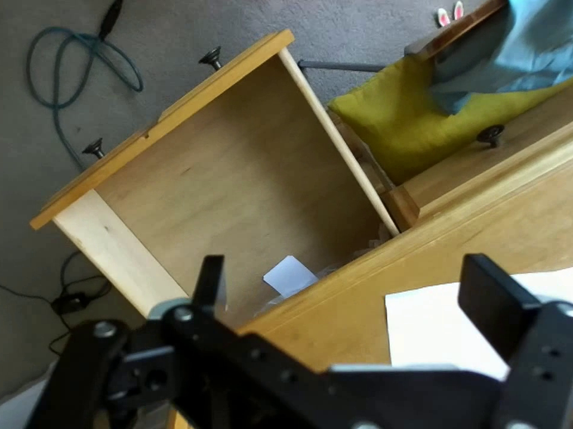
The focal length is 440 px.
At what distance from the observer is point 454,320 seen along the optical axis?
0.504m

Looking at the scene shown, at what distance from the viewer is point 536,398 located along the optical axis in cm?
7.9

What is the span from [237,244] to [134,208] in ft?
0.517

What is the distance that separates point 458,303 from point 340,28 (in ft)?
3.306

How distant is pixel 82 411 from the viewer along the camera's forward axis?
81 mm

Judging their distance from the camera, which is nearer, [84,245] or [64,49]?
[84,245]

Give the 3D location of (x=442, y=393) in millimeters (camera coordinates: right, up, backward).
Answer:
(32, -37, -91)

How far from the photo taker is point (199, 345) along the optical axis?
10.0 cm

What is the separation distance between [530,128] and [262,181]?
32.9 cm

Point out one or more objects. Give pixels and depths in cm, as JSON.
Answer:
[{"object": "drawer", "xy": [243, 173], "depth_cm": 60.2}, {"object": "desk", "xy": [541, 217], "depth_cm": 46.3}]

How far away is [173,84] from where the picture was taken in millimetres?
1097

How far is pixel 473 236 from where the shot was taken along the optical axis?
46.8 cm

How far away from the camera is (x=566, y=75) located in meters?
0.462

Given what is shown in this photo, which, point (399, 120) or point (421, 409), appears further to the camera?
point (399, 120)

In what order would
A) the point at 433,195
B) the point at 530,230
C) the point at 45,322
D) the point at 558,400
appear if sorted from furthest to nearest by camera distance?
1. the point at 45,322
2. the point at 433,195
3. the point at 530,230
4. the point at 558,400

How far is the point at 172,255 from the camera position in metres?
0.652

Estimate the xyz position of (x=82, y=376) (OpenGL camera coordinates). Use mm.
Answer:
(-43, -34, -90)

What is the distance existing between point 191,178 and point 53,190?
823 millimetres
